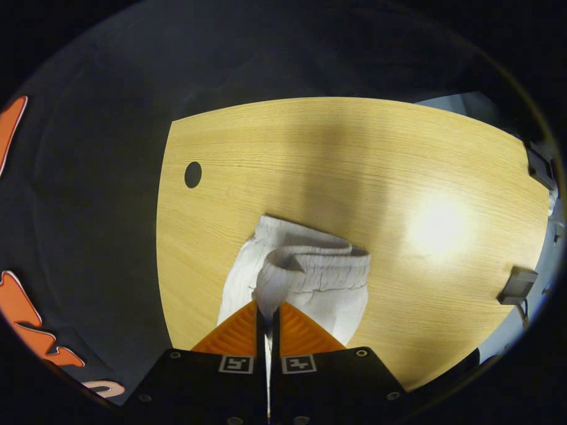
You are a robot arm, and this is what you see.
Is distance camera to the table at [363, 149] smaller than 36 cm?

yes

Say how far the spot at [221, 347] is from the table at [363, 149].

roughly 24.8 cm

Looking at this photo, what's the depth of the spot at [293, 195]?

roughly 25.7 cm

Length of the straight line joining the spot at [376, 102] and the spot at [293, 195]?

roughly 18.4 cm

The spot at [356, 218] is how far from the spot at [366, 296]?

roughly 10.7 cm

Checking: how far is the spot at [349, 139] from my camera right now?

roughly 22.2 cm

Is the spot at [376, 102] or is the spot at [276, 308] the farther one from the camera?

the spot at [376, 102]

